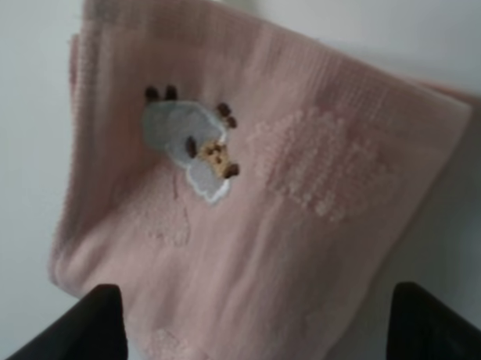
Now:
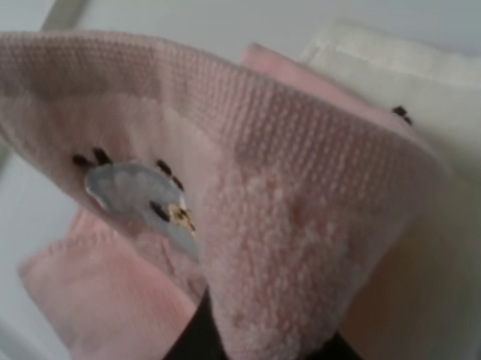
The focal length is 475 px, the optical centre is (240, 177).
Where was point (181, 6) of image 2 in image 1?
out of view
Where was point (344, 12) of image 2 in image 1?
out of view
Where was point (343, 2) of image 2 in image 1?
out of view
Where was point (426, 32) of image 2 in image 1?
out of view
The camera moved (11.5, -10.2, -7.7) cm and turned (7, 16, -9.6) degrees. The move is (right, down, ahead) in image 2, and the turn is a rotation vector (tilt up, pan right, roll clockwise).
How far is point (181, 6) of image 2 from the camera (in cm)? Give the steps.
In image 1: out of view, so can't triangulate
Estimated depth ~ 25.7 cm
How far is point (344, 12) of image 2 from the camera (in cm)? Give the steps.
In image 1: out of view, so can't triangulate
Estimated depth ~ 22.4 cm
